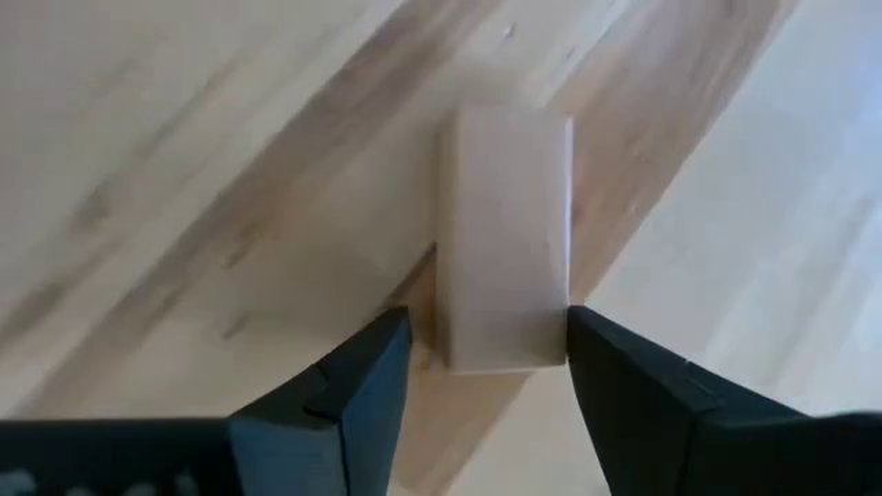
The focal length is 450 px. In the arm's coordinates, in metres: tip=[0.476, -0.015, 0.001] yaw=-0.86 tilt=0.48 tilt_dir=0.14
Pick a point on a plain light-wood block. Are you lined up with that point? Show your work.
Plain light-wood block: pixel (503, 234)
Going straight down, the gripper lands at: (494, 325)
Offset right in the picture ≈ -0.001 m
Offset up in the picture ≈ 0.022 m
Picture right, in the arm's axes = (cos(yaw), sin(yaw)) = (cos(-0.86), sin(-0.86)) = (0.652, -0.758)
Picture up, in the arm's axes = (-sin(yaw), cos(yaw)) = (0.758, 0.652)
Move = offset right × picture right + offset up × picture up = -0.001 × (0.652, -0.758) + 0.022 × (0.758, 0.652) = (0.016, 0.015) m
New position = tip + move = (0.476, -0.015) + (0.016, 0.015) = (0.492, 0.000) m
Length of the move = √(0.016² + 0.015²) = 0.022 m
Lined up (within 0.02 m)? 0.022 ≥ 0.02, so no
